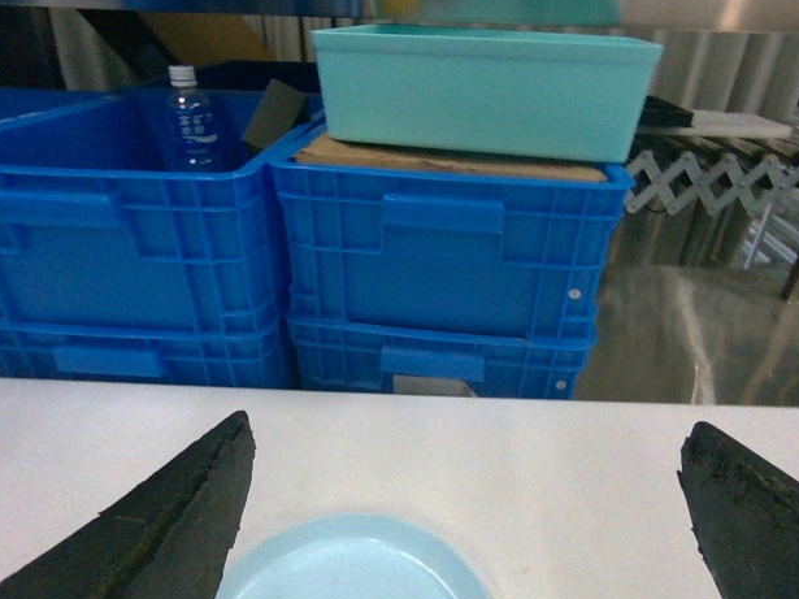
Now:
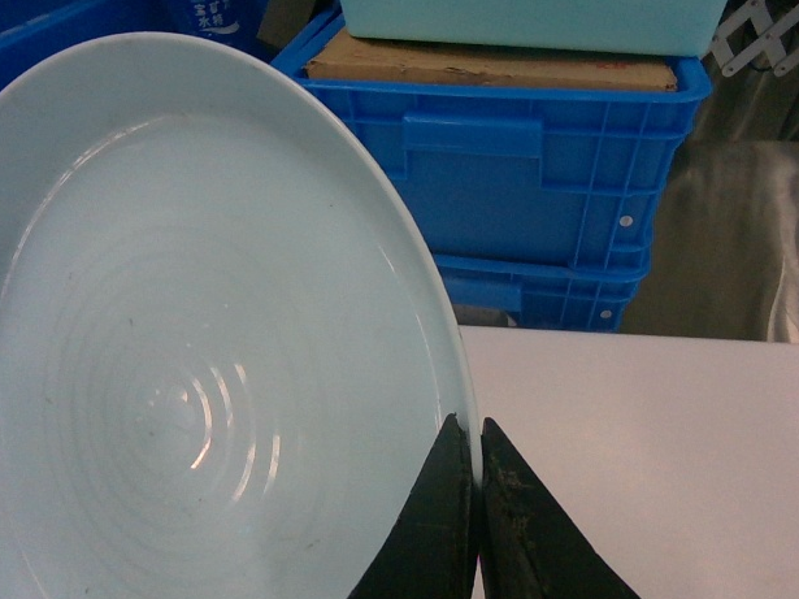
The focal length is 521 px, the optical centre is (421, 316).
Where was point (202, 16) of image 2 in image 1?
[185, 125]
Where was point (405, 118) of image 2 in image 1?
[385, 198]
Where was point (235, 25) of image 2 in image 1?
[214, 136]
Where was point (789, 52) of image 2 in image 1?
[676, 196]
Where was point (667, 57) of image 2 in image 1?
[596, 163]
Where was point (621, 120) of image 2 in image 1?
[567, 204]
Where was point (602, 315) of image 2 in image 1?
[557, 385]
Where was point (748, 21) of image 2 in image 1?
[642, 170]
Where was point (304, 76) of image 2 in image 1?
[294, 161]
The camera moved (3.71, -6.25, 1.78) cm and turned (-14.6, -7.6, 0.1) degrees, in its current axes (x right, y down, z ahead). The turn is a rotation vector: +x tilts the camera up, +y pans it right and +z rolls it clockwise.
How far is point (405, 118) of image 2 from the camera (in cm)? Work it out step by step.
Same point in image 1: (385, 198)
Lens distortion: small
Without the rotation = (385, 198) rotated by (14.6, 7.6, -0.1) degrees = (454, 46)
Disparity in y = 46 − 118 = -72 px
Pixels from centre = 46 − 316 = -270 px
Depth = (focal length × move down − pixels from centre × move ahead) / disparity = (521 × (-6.25) − (-270) × 1.78) / (-72) = (-3256.25 − (-480.6)) / (-72) = -2775.65 / (-72) = 38.6 cm
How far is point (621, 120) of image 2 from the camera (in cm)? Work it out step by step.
Same point in image 1: (567, 204)
Lens distortion: small
Without the rotation = (567, 204) rotated by (14.6, 7.6, -0.1) degrees = (664, 43)
Disparity in y = 43 − 120 = -77 px
Pixels from centre = 43 − 316 = -273 px
Depth = (focal length × move down − pixels from centre × move ahead) / disparity = (521 × (-6.25) − (-273) × 1.78) / (-77) = (-3256.25 − (-485.94)) / (-77) = -2770.31 / (-77) = 36.0 cm
